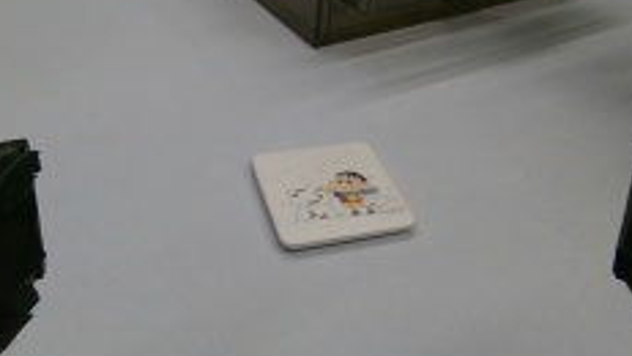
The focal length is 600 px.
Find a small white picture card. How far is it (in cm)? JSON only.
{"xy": [332, 195], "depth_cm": 25.2}
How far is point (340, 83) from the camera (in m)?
0.33
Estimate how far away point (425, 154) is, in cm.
28.6
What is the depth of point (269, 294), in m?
0.22
